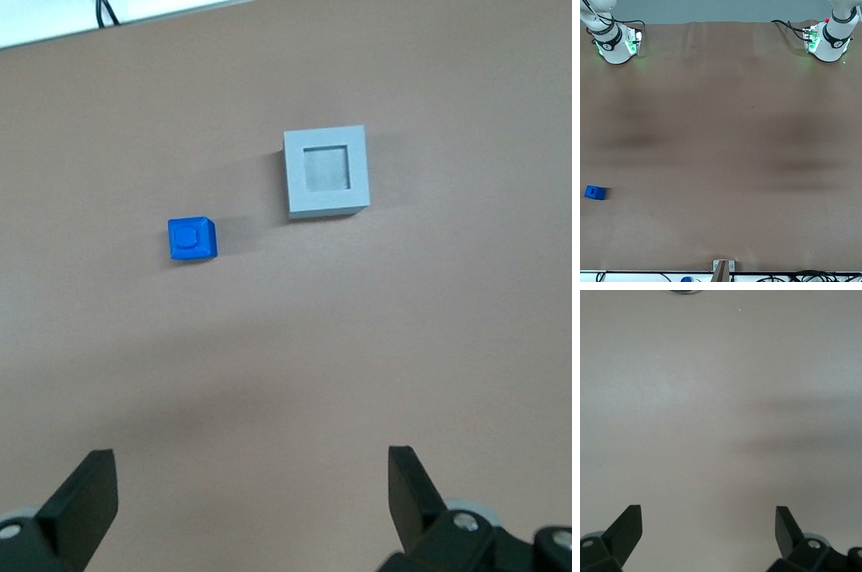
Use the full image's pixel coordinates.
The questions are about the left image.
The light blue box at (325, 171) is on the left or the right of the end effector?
Right
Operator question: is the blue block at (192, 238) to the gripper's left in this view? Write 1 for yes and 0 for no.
1
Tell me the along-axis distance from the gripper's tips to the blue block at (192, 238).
~37.1 cm
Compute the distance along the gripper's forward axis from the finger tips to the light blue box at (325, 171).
~38.2 cm
